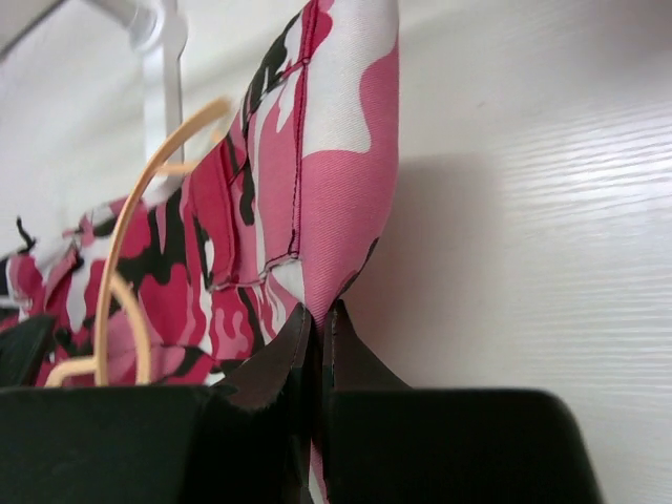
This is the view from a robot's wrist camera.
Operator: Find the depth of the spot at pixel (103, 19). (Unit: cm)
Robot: 50.1 centimeters
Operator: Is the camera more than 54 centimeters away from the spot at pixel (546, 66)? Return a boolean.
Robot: False
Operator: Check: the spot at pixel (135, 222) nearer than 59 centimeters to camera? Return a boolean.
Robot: True
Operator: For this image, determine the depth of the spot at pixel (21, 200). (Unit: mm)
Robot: 579 millimeters
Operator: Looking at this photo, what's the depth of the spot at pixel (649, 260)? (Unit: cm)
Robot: 19.9 centimeters
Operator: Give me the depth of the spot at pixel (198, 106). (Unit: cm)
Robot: 38.9 centimeters
